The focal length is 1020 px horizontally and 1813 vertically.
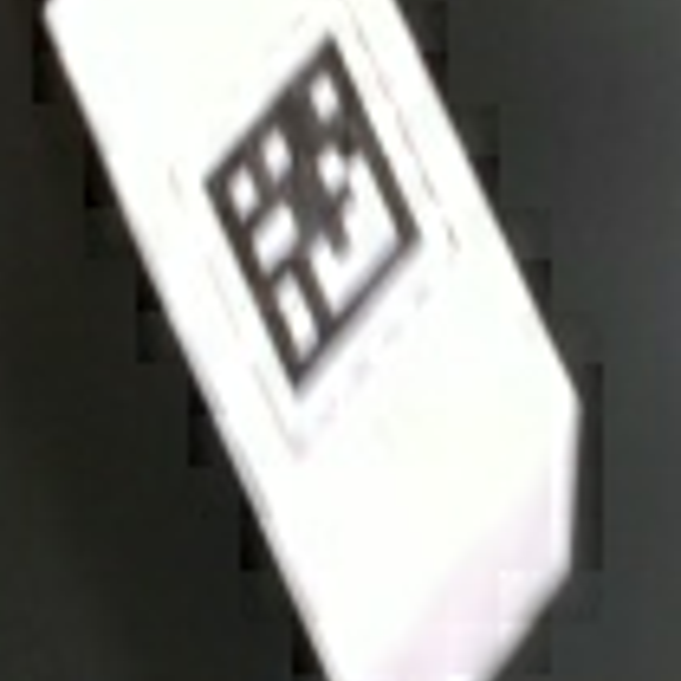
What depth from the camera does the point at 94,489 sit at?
0.540 feet

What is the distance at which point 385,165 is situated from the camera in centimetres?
13.6

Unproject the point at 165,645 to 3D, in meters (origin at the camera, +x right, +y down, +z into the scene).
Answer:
(-0.027, 0.026, 0.160)

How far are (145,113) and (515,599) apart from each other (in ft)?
0.212

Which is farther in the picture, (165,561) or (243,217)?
(165,561)

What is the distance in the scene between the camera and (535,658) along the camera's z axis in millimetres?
157

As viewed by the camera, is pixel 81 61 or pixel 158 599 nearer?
pixel 81 61

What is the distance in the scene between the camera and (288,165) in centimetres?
13.7

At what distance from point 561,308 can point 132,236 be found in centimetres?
7.0

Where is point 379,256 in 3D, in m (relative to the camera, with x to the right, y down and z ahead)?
(0.005, -0.006, 0.134)

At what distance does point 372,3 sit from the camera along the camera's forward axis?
0.460 feet

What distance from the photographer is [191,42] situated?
140mm

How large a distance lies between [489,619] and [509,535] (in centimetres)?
1.3

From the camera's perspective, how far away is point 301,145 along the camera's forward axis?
137mm

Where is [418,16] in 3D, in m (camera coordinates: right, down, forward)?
(0.013, -0.031, 0.175)

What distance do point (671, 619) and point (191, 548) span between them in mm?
76

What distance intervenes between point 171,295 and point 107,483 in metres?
0.037

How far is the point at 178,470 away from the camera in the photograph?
0.539 feet

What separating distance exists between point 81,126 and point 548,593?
8.7 cm

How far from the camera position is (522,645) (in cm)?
15.7
